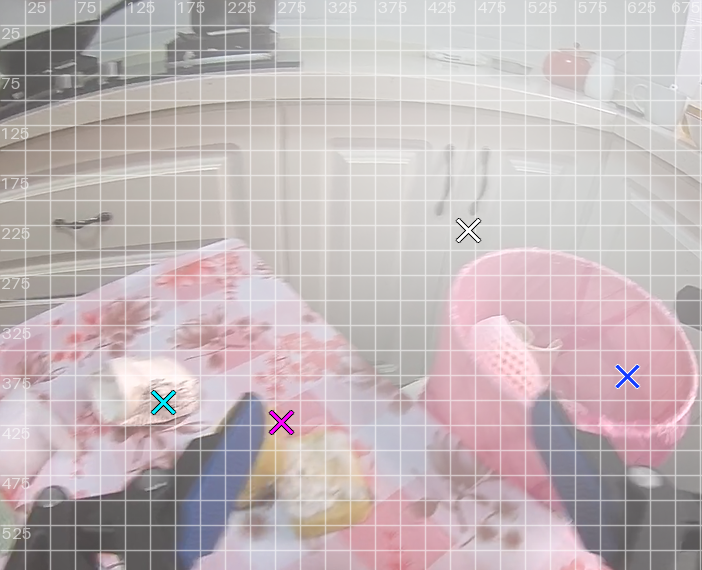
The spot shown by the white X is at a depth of 27.9 inches.
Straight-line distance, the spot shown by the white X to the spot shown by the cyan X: 23.5 inches.
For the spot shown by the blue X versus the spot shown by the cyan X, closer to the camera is the spot shown by the cyan X.
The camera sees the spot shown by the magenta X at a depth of 11.4 inches.
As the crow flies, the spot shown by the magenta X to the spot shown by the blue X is 13.8 inches.
